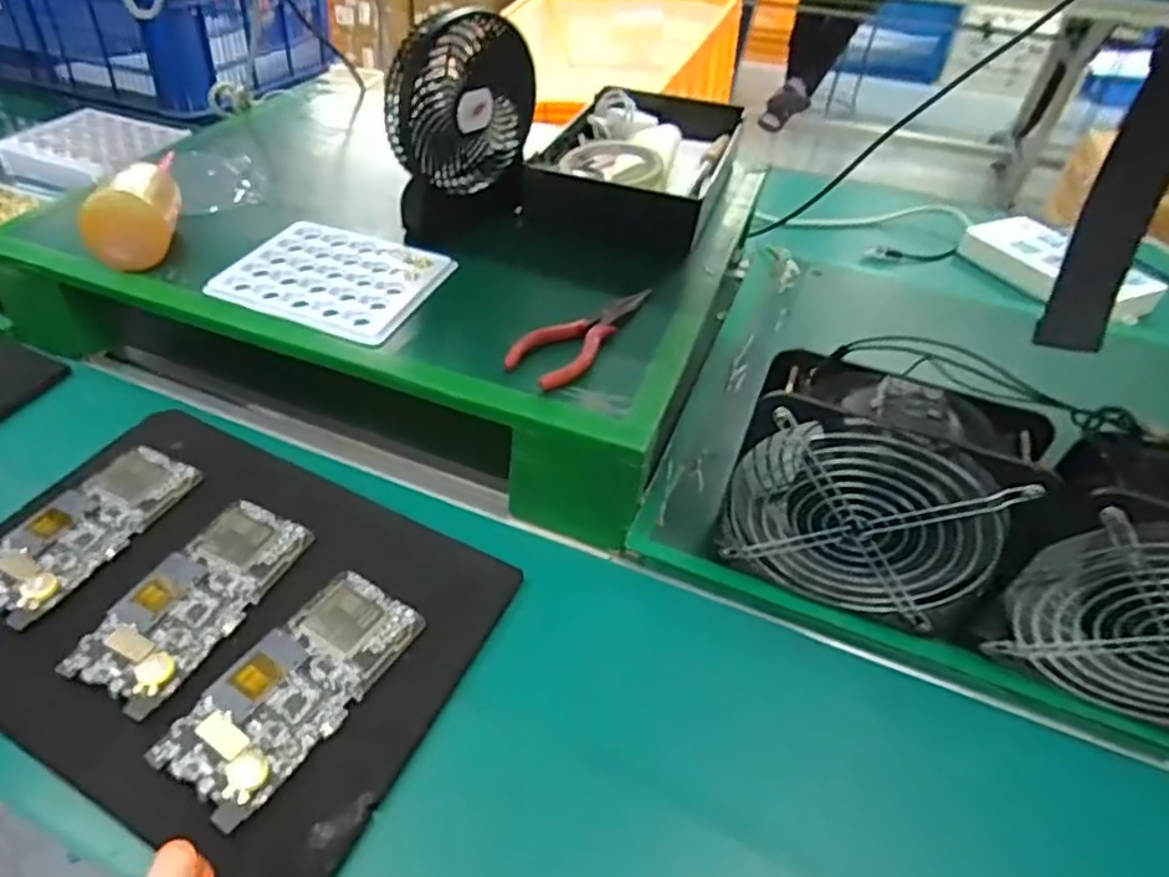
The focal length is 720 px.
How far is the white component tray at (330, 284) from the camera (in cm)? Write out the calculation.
Edge pixels: (203, 292), (457, 265)
Actual span across the line of sight ~ 20.8 cm
Apparent span = sqrt((457 - 203)**2 + (292 - 265)**2) = 255 px
Distance from the camera = focal length * actual span / apparent span = 720 * 20.8 / 255 = 58.7 cm
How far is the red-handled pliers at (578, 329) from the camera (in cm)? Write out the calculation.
Edge pixels: (508, 350), (647, 299)
Actual span across the line of sight ~ 11.1 cm
Apparent span = sqrt((647 - 508)**2 + (350 - 299)**2) = 148 px
Distance from the camera = focal length * actual span / apparent span = 720 * 11.1 / 148 = 54.0 cm
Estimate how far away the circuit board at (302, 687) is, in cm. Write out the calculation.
Edge pixels: (199, 799), (399, 600)
Actual span across the line of sight ~ 16.8 cm
Apparent span = sqrt((399 - 199)**2 + (799 - 600)**2) = 282 px
Distance from the camera = focal length * actual span / apparent span = 720 * 16.8 / 282 = 42.9 cm
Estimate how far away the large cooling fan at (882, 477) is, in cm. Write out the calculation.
Edge pixels: (738, 457), (1017, 547)
Actual span across the line of sight ~ 18.1 cm
Apparent span = sqrt((1017 - 738)**2 + (547 - 457)**2) = 293 px
Distance from the camera = focal length * actual span / apparent span = 720 * 18.1 / 293 = 44.5 cm
